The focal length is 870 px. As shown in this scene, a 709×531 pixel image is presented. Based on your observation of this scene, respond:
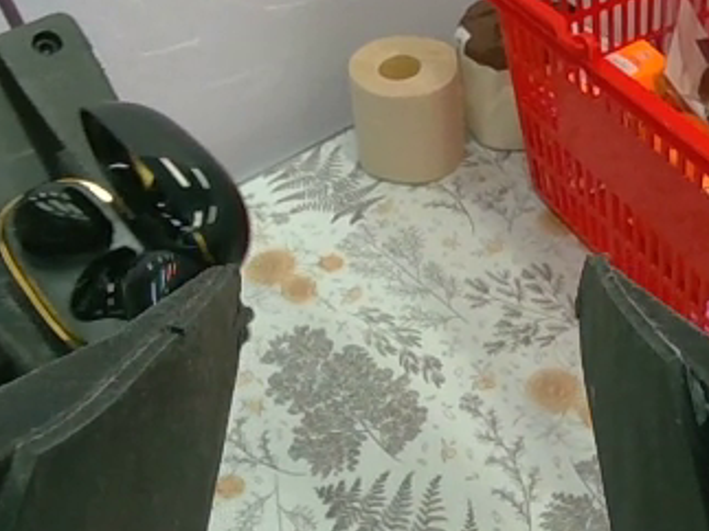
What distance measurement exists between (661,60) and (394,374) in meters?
0.358

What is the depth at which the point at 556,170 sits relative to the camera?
71.9cm

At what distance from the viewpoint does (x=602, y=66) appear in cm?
54.1

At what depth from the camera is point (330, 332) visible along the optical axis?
28.86 inches

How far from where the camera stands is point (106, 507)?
0.297 ft

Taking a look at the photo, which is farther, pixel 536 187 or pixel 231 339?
pixel 536 187

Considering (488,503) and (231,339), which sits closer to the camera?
(231,339)

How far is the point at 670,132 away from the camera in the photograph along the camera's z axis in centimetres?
50.1

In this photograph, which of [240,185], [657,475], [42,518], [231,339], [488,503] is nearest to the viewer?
[42,518]

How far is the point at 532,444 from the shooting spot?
0.634 meters

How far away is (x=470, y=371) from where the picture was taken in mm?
685

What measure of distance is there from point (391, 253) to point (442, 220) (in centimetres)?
6.0

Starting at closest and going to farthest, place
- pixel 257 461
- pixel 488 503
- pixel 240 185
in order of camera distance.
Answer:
pixel 488 503, pixel 257 461, pixel 240 185

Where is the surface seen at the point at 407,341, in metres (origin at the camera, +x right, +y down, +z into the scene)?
(0.044, 0.061, 0.715)

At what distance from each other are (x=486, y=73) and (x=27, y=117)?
609mm

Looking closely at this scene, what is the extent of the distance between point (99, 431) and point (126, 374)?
0.011 m

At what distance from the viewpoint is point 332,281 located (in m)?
0.771

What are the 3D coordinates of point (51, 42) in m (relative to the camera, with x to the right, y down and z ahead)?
(-0.083, -0.061, 0.236)

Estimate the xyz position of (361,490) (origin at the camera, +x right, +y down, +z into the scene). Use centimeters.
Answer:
(0.6, 15.9, 63.3)

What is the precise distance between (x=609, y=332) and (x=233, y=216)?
7.0 cm

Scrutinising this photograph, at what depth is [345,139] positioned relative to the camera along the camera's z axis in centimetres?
90.3

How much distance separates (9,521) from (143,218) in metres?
0.105

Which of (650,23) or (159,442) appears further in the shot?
(650,23)
